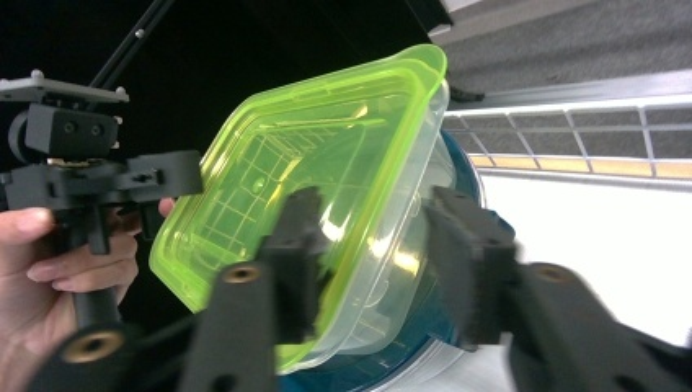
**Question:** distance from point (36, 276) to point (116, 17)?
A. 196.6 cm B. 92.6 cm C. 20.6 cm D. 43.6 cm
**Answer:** B

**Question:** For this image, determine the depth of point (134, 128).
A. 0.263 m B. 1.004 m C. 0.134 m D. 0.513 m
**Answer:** B

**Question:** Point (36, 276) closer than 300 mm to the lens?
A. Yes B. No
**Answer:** A

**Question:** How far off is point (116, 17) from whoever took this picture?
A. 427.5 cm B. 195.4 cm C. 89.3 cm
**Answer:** C

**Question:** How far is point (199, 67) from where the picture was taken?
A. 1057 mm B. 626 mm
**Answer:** A

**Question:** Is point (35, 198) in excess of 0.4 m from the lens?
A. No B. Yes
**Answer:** A

